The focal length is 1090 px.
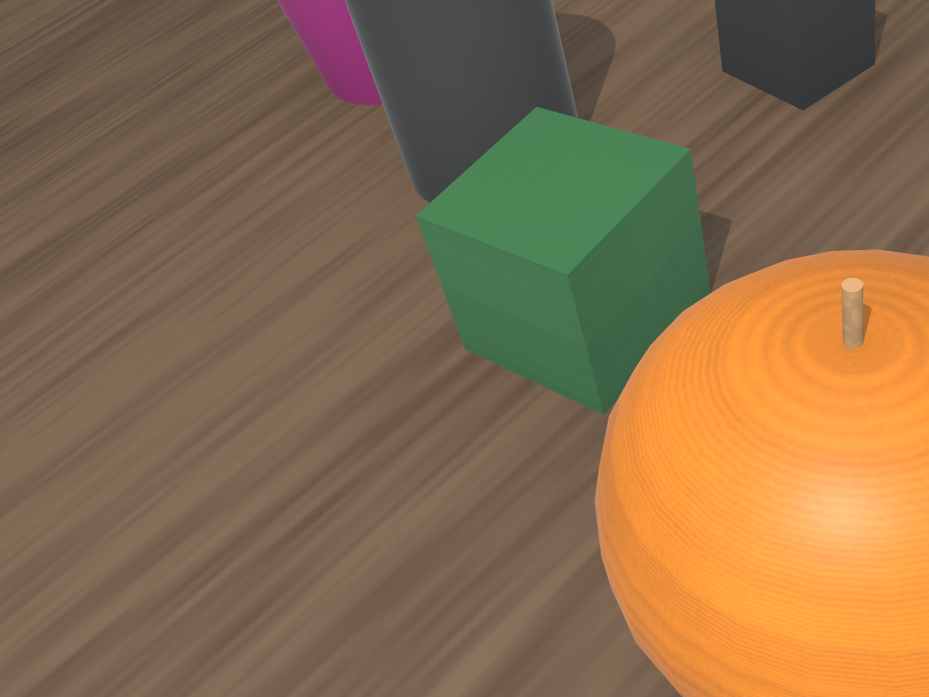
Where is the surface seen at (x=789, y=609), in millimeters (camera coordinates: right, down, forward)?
(40, 32, 133)

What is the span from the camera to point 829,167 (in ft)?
0.902

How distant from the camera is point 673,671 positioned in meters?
0.153

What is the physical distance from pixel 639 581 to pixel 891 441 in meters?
0.040

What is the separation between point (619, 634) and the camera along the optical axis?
0.660 ft

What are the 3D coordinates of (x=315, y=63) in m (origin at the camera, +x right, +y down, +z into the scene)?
(-0.048, -0.092, 0.354)

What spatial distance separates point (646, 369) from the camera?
16.2cm

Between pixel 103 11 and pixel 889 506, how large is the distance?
16.57 inches

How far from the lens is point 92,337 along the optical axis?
12.03 inches

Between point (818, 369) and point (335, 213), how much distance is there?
200mm

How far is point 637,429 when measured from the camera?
6.10 inches

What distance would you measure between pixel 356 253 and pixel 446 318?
42 mm

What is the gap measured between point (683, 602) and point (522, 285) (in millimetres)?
94

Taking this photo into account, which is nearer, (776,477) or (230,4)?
(776,477)

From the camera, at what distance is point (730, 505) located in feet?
0.452

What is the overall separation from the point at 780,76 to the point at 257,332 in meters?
0.156

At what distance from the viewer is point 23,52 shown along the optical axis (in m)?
0.453

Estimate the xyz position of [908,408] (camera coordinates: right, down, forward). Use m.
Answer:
(0.054, 0.007, 0.133)

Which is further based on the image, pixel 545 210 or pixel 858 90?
pixel 858 90

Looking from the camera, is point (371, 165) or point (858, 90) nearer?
point (858, 90)

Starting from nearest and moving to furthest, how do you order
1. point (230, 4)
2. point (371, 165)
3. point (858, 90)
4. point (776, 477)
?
point (776, 477)
point (858, 90)
point (371, 165)
point (230, 4)

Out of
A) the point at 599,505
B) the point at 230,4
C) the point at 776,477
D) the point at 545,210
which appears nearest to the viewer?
the point at 776,477

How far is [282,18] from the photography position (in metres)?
0.413
